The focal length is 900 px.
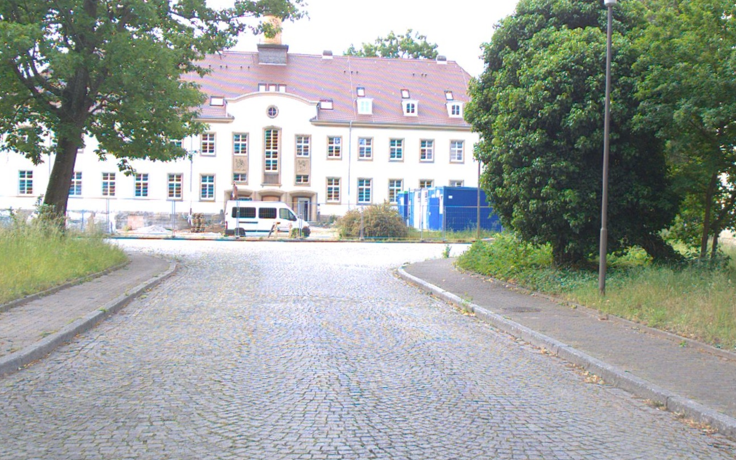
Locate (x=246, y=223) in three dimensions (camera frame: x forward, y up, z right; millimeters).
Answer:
(56097, 377, -7557)

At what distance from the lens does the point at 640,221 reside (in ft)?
63.0

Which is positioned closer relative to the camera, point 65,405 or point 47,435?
point 47,435

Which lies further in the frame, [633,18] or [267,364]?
[633,18]

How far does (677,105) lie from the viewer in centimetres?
1690

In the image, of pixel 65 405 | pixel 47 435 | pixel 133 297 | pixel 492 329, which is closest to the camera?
pixel 47 435

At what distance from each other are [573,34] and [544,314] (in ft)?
22.9

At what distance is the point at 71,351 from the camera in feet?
35.4

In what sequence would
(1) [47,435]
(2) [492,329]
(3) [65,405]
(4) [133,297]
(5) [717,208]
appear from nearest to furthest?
1. (1) [47,435]
2. (3) [65,405]
3. (2) [492,329]
4. (4) [133,297]
5. (5) [717,208]

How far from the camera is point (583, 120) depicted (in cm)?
1747

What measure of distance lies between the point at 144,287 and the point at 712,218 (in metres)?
12.8

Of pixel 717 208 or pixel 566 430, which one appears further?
pixel 717 208

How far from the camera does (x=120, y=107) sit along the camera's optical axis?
31.0m

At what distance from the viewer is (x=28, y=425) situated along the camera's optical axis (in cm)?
685

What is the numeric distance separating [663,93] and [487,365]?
9727mm

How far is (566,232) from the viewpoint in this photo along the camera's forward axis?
742 inches

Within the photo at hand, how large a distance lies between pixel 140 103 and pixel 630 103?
1462 centimetres

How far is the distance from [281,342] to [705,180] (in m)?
13.3

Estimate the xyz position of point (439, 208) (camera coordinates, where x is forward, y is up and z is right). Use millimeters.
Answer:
(56099, 1292, 4505)

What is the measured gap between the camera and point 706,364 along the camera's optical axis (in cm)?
984

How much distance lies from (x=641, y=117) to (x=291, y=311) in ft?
24.4

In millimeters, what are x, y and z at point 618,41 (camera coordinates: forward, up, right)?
(18058, 3648, 5090)

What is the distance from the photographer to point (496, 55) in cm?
2036
